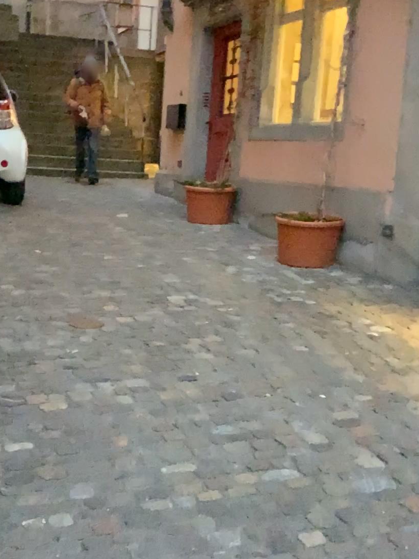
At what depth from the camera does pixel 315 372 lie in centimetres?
383

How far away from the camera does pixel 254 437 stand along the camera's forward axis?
10.1ft

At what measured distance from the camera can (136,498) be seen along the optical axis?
8.36ft

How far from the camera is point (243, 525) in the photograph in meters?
2.43

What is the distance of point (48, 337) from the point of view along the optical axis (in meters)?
4.06

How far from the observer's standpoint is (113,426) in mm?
3092

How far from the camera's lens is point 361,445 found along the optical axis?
307cm

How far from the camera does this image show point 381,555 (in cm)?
232

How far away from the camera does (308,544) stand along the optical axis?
7.70ft
